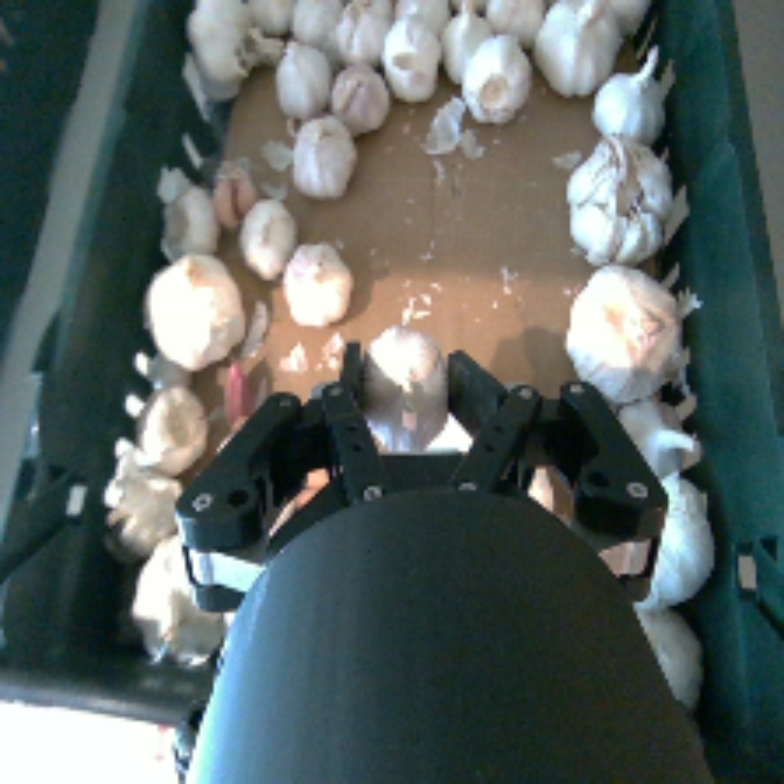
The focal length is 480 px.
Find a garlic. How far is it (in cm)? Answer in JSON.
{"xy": [316, 285], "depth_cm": 27.1}
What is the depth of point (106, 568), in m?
0.27
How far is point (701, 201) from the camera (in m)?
0.26
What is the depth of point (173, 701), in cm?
19.7
